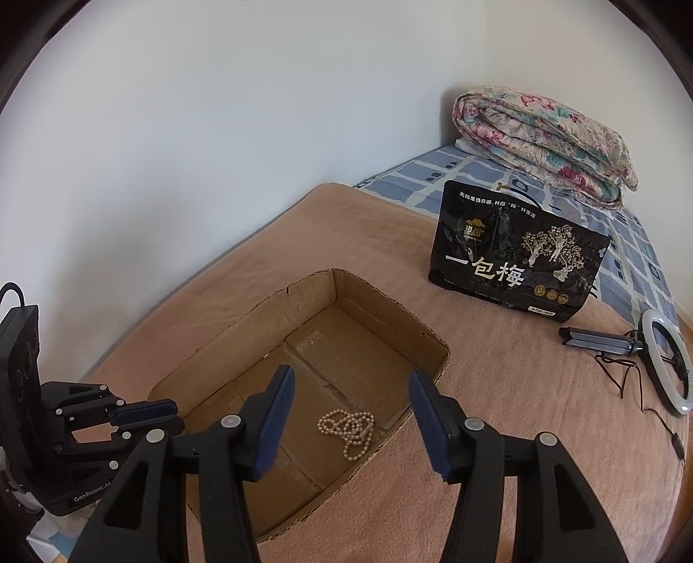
far object the spot at (484, 341) vs the spot at (482, 157): The spot at (482, 157)
the spot at (482, 157) → the spot at (466, 227) length: 30.1 in
the spot at (427, 431) depth: 3.3 in
lens-to-spot at (466, 227) distance: 11.7 in
the spot at (335, 285) to the spot at (478, 133) straight line: 34.1 in
viewer distance to the spot at (335, 285): 12.5 in
the spot at (144, 220)–the spot at (427, 431) distance: 16.5 in
